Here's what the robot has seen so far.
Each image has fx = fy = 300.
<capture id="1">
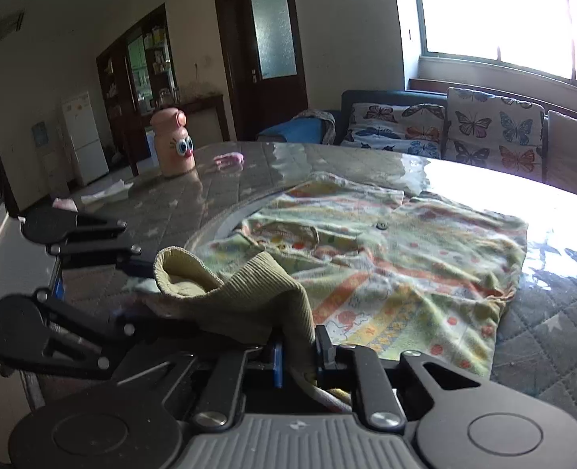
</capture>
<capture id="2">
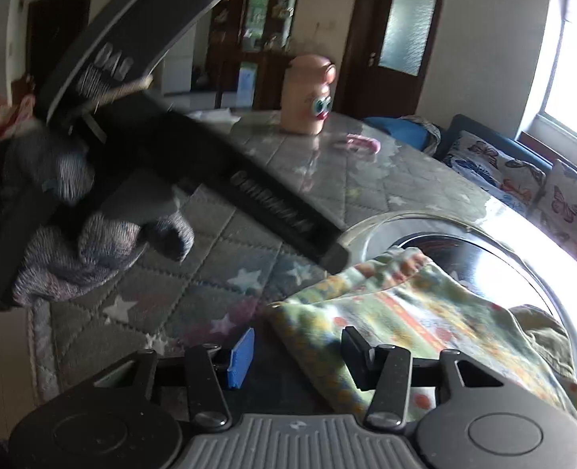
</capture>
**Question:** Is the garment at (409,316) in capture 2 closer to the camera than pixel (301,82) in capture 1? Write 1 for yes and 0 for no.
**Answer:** 1

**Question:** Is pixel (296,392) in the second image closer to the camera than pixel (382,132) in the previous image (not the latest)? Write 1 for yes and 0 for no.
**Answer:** 1

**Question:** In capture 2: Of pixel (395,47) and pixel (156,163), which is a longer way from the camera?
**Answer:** Pixel (395,47)

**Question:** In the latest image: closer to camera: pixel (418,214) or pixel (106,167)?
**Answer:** Pixel (106,167)

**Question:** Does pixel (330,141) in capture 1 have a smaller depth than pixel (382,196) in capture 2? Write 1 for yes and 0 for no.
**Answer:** 0

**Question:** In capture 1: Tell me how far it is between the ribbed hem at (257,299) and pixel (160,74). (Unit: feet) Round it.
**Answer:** 13 feet

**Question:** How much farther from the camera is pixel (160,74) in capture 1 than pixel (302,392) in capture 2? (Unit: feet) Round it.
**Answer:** 10 feet

